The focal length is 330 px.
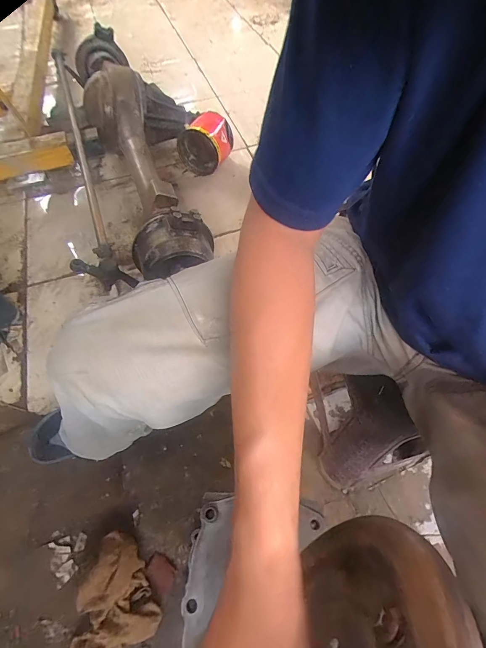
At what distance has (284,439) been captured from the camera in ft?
0.722

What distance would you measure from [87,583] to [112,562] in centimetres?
4.4

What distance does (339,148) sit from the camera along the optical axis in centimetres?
21.6

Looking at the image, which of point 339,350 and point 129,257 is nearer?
point 339,350

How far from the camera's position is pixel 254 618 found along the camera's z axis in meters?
0.177

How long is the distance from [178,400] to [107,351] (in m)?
0.075

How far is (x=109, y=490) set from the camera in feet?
2.109

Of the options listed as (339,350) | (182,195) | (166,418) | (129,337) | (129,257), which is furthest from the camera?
(182,195)

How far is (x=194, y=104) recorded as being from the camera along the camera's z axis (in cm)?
145.3

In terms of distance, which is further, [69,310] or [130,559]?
[69,310]

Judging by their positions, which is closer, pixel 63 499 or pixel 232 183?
pixel 63 499

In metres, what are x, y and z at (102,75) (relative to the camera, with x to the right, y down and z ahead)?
(-0.424, -0.753, 0.998)

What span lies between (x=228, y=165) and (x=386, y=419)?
1.037m

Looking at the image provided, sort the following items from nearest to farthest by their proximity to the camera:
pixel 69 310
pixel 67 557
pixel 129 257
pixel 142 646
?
pixel 142 646 → pixel 67 557 → pixel 69 310 → pixel 129 257

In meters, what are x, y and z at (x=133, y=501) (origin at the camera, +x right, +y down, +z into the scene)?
(-0.212, 0.344, 0.637)

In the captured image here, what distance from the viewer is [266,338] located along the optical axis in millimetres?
234

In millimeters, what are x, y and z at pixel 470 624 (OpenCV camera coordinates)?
(113, 149, 163)

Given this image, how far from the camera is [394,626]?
0.641ft

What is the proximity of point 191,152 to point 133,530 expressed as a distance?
1.087 m

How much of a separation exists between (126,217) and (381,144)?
1.014 meters

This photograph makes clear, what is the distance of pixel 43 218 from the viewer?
3.366 feet

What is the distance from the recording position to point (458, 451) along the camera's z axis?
1.049ft

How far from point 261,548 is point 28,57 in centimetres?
160.8
